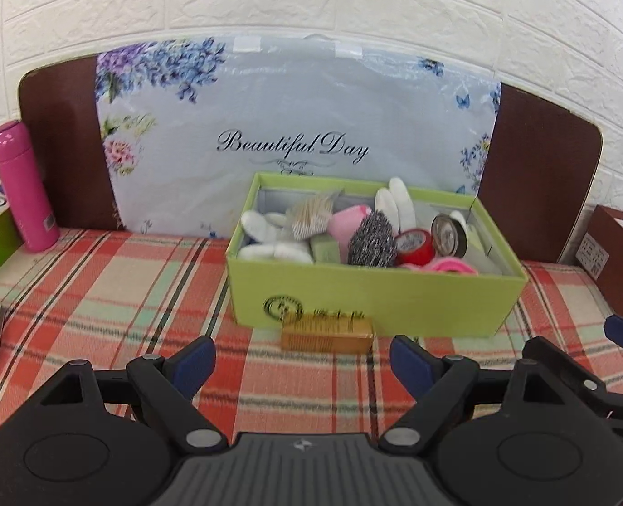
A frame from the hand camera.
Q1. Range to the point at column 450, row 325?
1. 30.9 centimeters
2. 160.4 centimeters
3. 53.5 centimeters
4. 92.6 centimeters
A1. 1

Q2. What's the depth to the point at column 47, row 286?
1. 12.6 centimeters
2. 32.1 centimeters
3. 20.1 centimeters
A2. 2

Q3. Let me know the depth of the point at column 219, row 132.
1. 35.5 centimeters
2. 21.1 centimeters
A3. 1

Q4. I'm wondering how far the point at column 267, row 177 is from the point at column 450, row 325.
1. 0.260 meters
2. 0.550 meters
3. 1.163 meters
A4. 1

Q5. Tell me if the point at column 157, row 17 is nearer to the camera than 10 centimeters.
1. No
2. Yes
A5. 1

